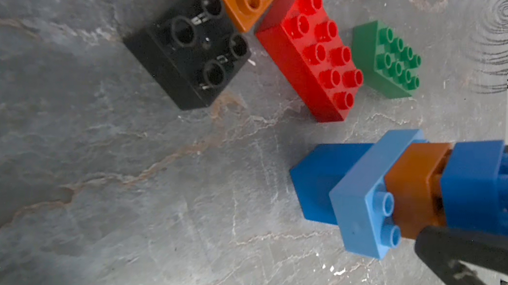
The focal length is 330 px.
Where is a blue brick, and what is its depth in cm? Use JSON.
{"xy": [362, 202], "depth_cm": 13.7}
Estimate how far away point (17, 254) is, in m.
0.096
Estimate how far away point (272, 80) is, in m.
0.170
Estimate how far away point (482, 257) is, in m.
0.116
